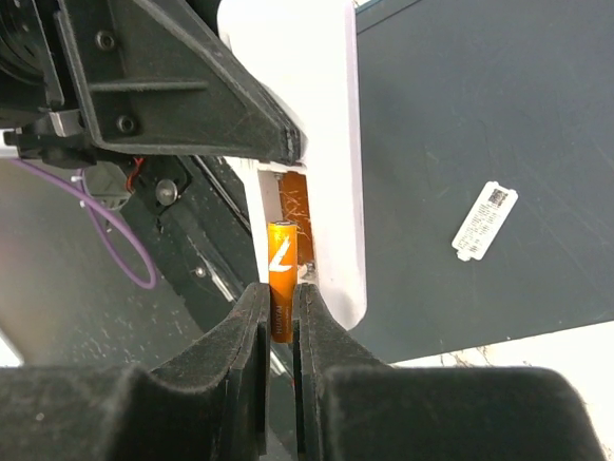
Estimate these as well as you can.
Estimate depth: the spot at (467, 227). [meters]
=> 0.316
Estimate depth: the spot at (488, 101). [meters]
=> 0.307
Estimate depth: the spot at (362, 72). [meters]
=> 0.343
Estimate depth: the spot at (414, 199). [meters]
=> 0.334
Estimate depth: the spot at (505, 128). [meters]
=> 0.303
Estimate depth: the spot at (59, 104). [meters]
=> 0.161
